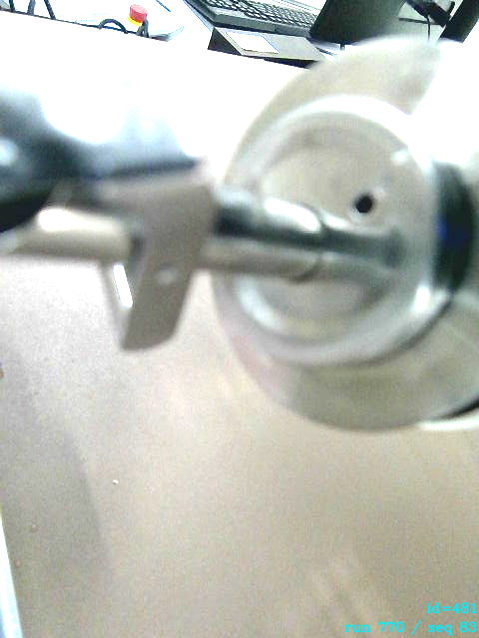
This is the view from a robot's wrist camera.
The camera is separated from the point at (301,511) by 266 mm.
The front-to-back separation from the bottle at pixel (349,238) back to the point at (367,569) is 136 mm.
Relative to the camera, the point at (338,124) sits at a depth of 130 mm.
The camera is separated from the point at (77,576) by 207 mm.
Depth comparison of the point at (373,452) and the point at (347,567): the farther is the point at (373,452).
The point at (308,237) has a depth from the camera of 125 mm.
